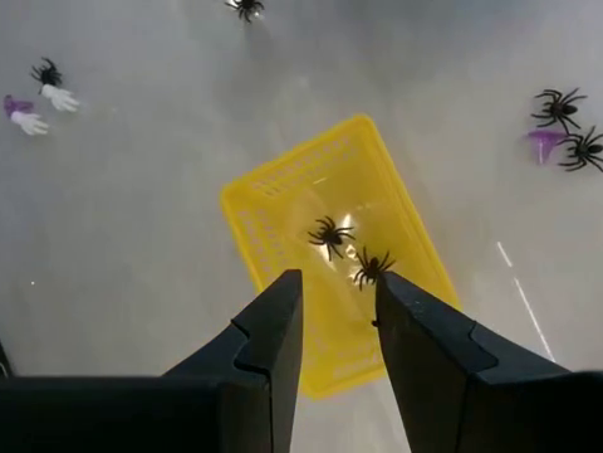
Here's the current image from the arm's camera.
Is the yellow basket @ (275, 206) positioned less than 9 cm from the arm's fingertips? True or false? False.
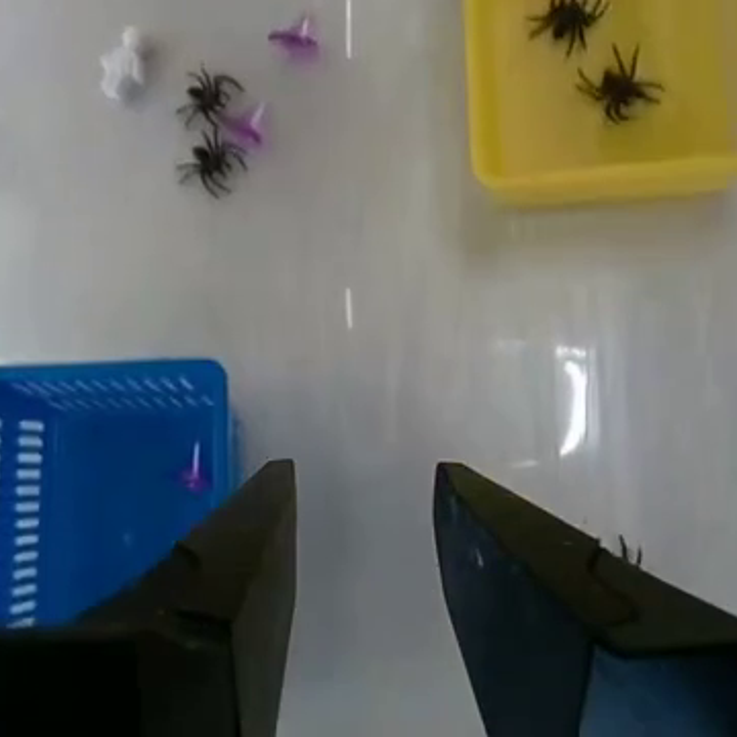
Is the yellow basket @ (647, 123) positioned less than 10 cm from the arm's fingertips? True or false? False.
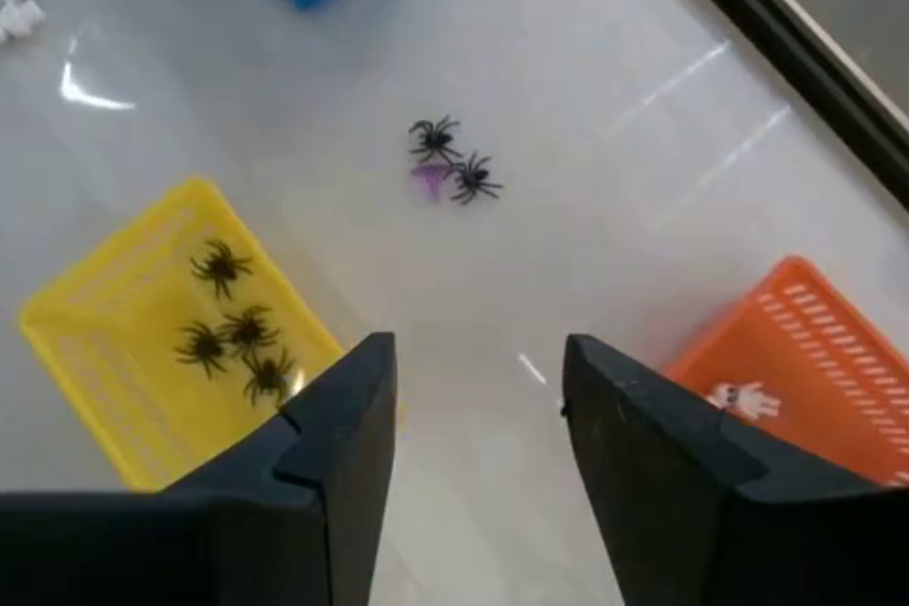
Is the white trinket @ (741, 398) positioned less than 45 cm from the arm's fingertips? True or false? True.
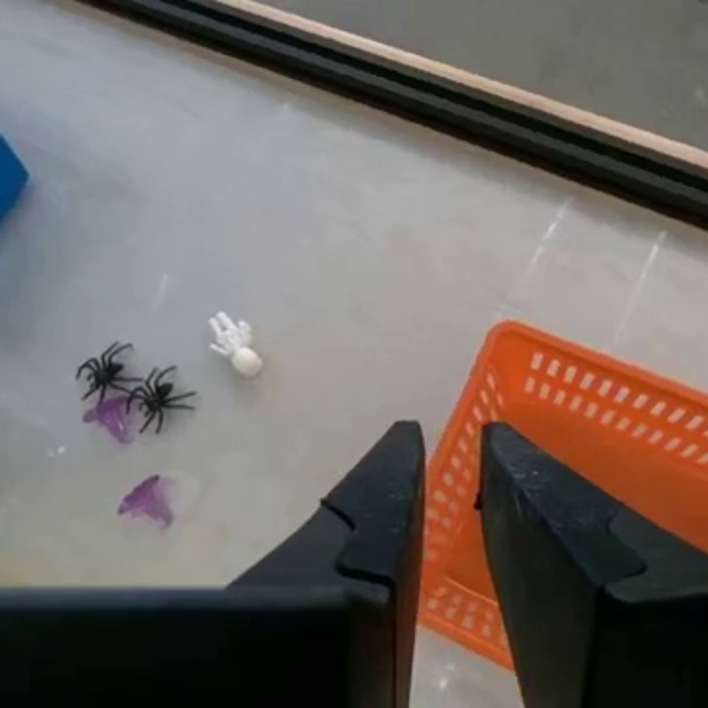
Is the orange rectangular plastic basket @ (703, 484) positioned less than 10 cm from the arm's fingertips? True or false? False.
